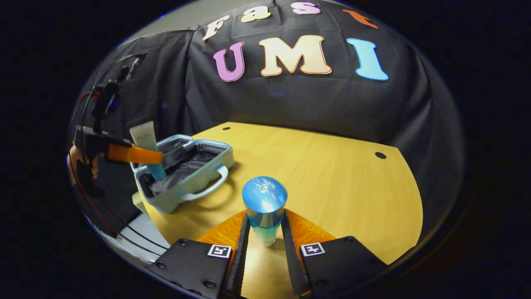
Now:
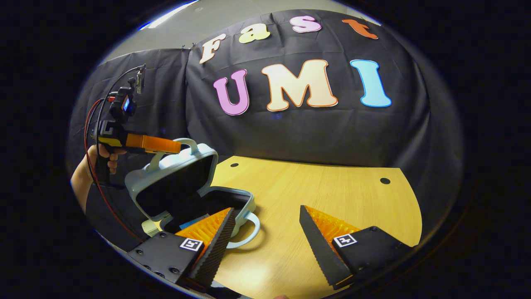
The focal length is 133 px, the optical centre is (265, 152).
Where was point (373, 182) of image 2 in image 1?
[367, 154]
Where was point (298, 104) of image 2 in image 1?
[291, 70]
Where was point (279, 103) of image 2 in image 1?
[273, 69]
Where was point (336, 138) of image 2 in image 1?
[329, 105]
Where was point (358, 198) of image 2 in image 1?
[348, 165]
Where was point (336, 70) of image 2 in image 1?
[331, 45]
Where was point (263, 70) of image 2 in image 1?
[260, 42]
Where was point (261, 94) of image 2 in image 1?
[257, 62]
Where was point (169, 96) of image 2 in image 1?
[171, 69]
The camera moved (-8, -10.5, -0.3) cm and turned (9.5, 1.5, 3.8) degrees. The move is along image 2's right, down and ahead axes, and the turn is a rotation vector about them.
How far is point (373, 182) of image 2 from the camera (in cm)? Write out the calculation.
Same point in image 1: (367, 154)
Lens distortion: too large to triangulate
Estimated depth ≈ 46.8 cm
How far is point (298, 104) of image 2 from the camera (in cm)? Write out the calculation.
Same point in image 1: (291, 70)
Lens distortion: too large to triangulate
Estimated depth ≈ 65.8 cm
